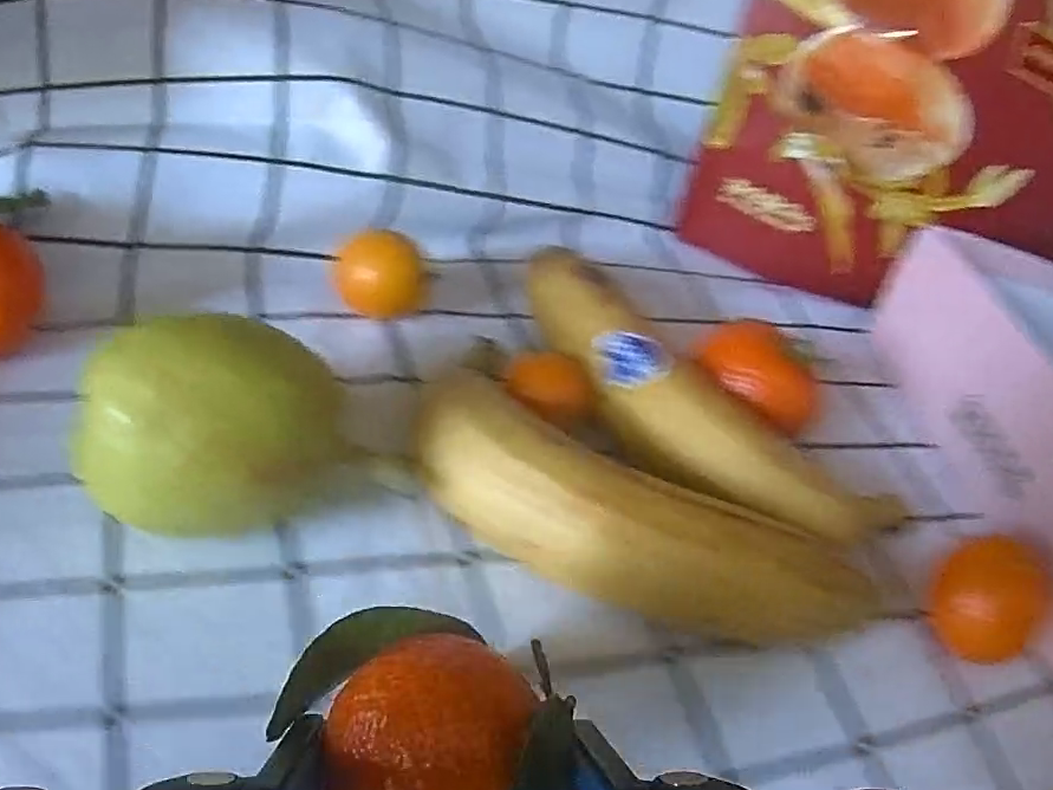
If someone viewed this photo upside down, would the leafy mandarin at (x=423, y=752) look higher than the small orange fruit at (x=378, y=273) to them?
Yes
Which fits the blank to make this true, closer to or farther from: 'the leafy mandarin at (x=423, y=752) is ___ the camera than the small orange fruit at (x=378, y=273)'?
Closer to
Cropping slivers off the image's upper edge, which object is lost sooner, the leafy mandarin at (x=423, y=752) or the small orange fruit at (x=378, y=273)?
The small orange fruit
